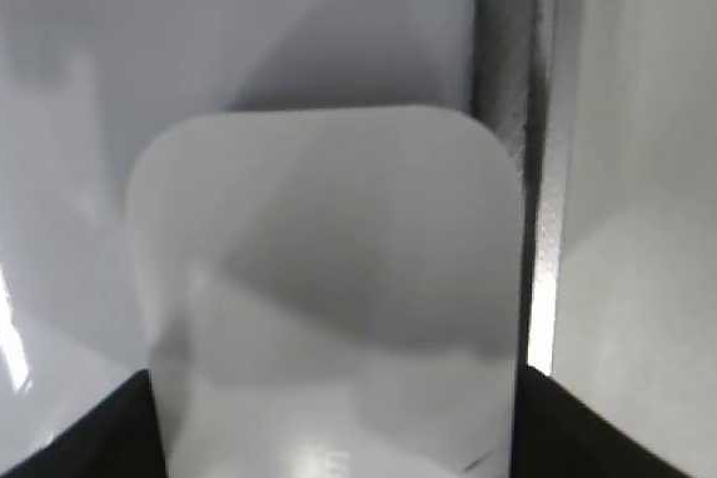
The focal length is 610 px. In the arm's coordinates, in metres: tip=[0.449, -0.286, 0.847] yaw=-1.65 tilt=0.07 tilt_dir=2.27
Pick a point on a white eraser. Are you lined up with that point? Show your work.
White eraser: pixel (329, 363)
Spot straight below the gripper: (332, 406)
Error right in the picture ≈ 0.001 m
Error up in the picture ≈ 0.017 m
Picture right, in the arm's axes = (cos(yaw), sin(yaw)) = (cos(-1.65), sin(-1.65)) = (-0.079, -0.997)
Picture up, in the arm's axes = (-sin(yaw), cos(yaw)) = (0.997, -0.079)
Move = error right · picture right + error up · picture up = 0.001 · (-0.079, -0.997) + 0.017 · (0.997, -0.079) = (0.017, -0.002) m
Target = tip + move = (0.449, -0.286) + (0.017, -0.002) = (0.466, -0.288) m
Length of the move = √(0.017² + (-0.002)²) = 0.017 m
Lined up (within 0.02 m)? 0.017 < 0.02, so yes
